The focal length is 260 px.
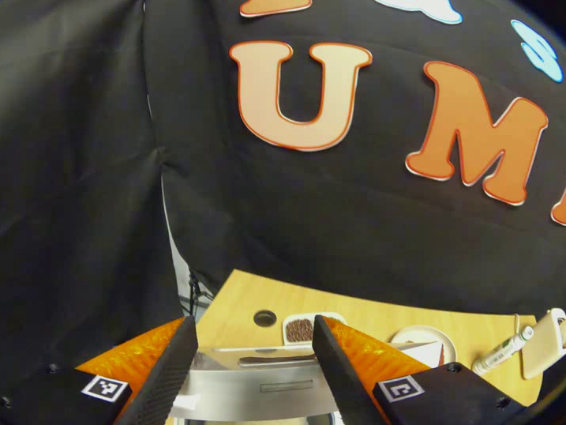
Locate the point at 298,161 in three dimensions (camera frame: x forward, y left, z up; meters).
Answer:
(0.610, -0.041, 0.142)

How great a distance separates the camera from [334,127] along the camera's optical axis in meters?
0.534

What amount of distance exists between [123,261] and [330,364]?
76.8 centimetres

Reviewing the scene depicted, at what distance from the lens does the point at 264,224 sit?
74.6 cm

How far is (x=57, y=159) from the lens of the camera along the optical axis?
0.377 metres

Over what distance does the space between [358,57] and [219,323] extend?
0.753m

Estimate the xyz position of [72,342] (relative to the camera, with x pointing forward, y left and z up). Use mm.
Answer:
(422, 570, -408)

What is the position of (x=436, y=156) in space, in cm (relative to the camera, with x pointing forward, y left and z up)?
(46.3, -33.6, 14.0)

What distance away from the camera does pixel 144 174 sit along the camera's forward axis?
0.701 meters

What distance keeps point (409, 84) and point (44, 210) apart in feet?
2.735

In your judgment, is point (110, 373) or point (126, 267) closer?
point (110, 373)

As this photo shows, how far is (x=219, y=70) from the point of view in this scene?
1.902 feet

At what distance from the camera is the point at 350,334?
0.120 metres

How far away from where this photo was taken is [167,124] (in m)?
0.682

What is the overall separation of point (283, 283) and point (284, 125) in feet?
1.588

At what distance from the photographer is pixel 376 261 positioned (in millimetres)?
642

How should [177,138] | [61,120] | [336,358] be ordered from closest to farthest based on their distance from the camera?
[336,358] < [61,120] < [177,138]

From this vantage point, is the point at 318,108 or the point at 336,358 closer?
the point at 336,358

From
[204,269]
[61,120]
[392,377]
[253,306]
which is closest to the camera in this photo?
[392,377]

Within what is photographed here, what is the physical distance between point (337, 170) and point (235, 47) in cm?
44.7

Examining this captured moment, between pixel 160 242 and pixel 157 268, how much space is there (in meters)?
0.118

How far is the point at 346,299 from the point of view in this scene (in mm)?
647

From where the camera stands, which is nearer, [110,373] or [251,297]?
[110,373]
